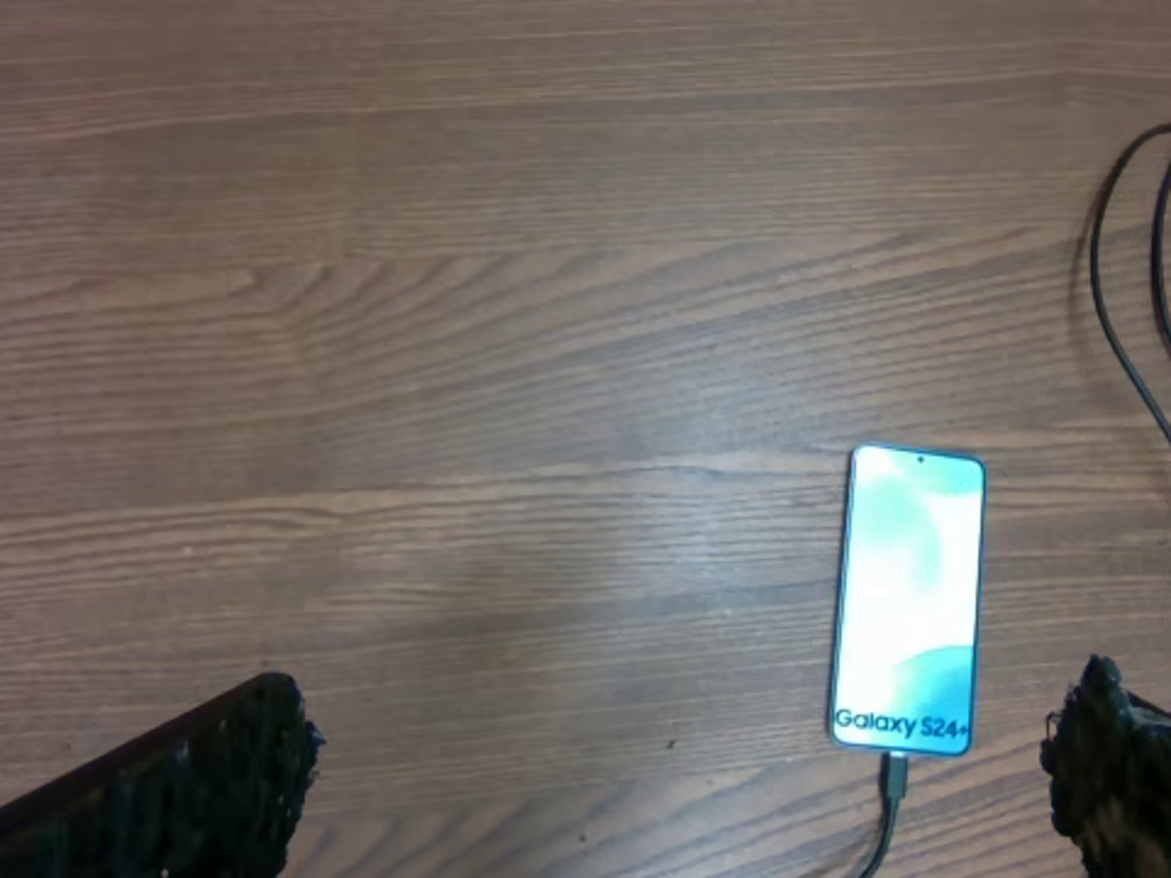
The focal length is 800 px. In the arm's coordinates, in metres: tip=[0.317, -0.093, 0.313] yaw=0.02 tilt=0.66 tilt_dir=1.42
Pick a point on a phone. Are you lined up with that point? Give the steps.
Phone: pixel (903, 674)
Spot straight below the gripper: (615, 623)
Error right in the image ≈ 0.151 m
Error up in the image ≈ -0.025 m
Image right, in the arm's axes = (cos(yaw), sin(yaw)) = (cos(0.02), sin(0.02)) = (1.000, 0.020)
Image up, in the arm's axes = (-sin(yaw), cos(yaw)) = (-0.020, 1.000)
Move = error right × image right + error up × image up = 0.151 × (1.000, 0.020) + (-0.025) × (-0.020, 1.000) = (0.151, -0.022) m
New position = tip + move = (0.317, -0.093) + (0.151, -0.022) = (0.468, -0.115) m
Length of the move = √(0.151² + (-0.022)²) = 0.153 m
Lined up (within 0.02 m)? 0.153 ≥ 0.02, so no
